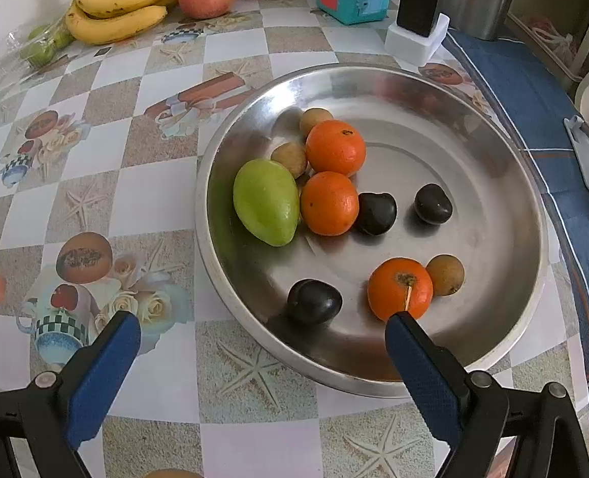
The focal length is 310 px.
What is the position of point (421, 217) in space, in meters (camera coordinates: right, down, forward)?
(0.084, -0.013, 0.193)

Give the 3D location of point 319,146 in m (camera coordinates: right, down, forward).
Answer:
(0.016, -0.058, 0.189)

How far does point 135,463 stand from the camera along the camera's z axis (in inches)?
5.23

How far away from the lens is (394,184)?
213 mm

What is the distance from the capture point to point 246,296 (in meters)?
0.154

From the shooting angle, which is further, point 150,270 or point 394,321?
point 150,270

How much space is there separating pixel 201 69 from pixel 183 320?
23.6cm

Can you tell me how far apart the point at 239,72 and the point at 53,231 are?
0.716ft

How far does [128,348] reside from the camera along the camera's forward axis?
0.092 meters

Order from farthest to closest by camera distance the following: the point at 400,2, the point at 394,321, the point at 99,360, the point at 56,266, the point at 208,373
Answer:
the point at 400,2
the point at 56,266
the point at 208,373
the point at 394,321
the point at 99,360

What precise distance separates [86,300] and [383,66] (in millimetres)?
286

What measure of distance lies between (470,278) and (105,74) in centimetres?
40.1

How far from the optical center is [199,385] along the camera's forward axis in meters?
0.158

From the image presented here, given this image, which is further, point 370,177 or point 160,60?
point 160,60

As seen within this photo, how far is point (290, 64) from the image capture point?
0.863ft

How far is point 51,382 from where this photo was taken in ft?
0.186

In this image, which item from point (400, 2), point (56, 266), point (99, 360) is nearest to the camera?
point (99, 360)

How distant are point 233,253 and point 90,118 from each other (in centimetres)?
22.2

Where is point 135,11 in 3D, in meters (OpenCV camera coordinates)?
(-0.196, -0.295, 0.282)

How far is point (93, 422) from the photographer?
62 mm

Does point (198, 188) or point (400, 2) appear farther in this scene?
point (400, 2)

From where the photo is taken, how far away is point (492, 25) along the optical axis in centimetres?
30.4

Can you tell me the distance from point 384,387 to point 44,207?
0.927ft
